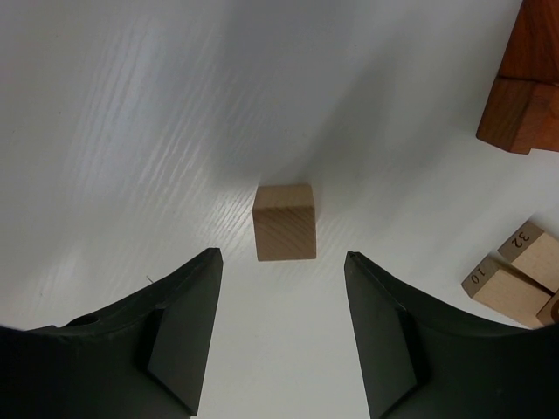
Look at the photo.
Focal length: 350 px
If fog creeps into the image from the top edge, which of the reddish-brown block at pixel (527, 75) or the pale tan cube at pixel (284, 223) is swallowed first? the reddish-brown block
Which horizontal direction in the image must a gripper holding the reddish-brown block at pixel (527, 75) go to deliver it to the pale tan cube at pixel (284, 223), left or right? left
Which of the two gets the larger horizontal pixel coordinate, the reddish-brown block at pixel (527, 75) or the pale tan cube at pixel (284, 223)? the reddish-brown block
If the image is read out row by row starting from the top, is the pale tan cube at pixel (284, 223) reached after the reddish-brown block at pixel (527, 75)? yes
